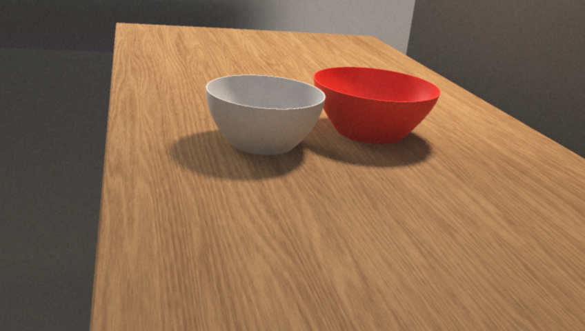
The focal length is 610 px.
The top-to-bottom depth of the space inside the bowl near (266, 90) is 2.4 inches.
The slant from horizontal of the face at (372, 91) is 61°.
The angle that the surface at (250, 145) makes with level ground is 53°.
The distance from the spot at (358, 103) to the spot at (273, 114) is 4.7 inches.
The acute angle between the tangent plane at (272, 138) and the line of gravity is 28°.
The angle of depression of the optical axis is 23°.
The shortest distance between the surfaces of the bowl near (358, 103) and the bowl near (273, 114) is 0.3 inches.
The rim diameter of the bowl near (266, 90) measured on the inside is 5.2 inches.
